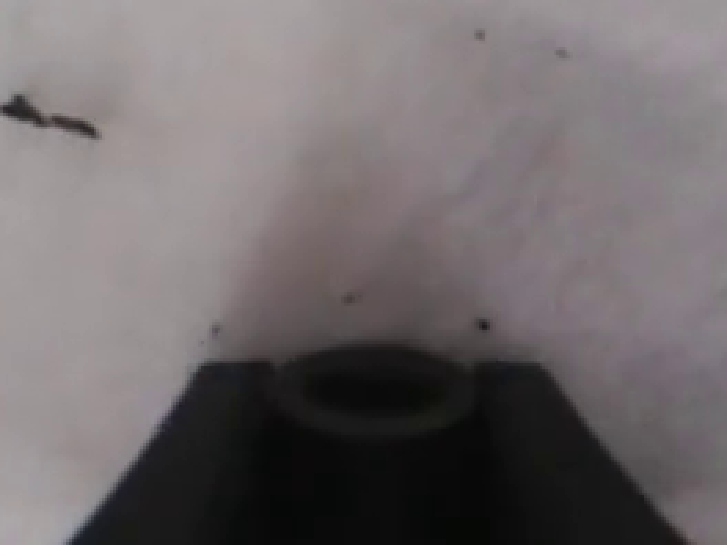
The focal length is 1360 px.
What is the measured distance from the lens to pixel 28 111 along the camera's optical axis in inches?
4.48

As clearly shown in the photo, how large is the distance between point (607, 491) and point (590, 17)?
0.036 metres

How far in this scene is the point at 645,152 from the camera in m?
0.108

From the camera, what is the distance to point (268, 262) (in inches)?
4.47

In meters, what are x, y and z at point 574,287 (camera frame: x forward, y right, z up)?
(0.111, 0.017, -0.001)

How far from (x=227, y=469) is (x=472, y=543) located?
21 millimetres

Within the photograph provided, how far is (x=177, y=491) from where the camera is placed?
0.094m

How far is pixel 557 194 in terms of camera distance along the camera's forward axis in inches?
4.31

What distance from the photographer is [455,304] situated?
0.370 feet

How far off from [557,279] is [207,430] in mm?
31

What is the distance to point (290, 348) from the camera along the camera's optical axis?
11.6cm

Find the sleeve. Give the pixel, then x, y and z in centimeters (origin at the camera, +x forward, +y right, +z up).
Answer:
(375, 535), at (10.4, 0.1, -1.9)

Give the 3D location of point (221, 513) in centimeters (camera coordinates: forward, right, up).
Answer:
(9.3, -0.9, -1.6)

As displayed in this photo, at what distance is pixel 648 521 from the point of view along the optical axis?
9.3cm
